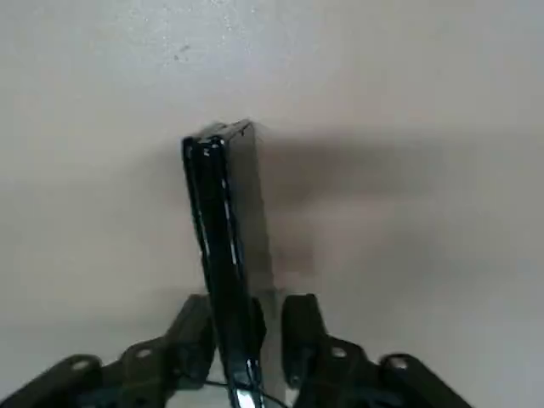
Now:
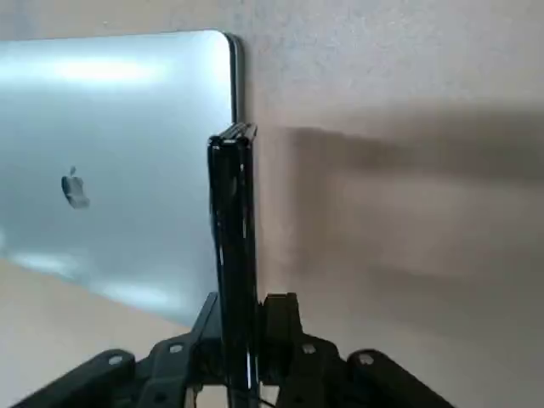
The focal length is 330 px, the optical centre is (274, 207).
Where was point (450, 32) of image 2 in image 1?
out of view
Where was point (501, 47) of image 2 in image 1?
out of view
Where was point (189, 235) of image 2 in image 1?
out of view
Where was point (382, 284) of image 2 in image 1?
out of view
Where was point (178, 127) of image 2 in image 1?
out of view
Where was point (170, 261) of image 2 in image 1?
out of view
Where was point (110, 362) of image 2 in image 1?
on the gripper
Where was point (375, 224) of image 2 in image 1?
out of view
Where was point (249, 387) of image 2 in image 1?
moved
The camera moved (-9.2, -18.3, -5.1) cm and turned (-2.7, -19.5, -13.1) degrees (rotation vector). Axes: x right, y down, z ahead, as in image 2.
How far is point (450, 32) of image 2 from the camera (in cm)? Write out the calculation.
Match in image 1: out of view, so can't triangulate
Depth by eye ≈ 14.2 cm
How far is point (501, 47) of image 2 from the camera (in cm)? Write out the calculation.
Match in image 1: out of view, so can't triangulate
Depth by eye ≈ 13.7 cm
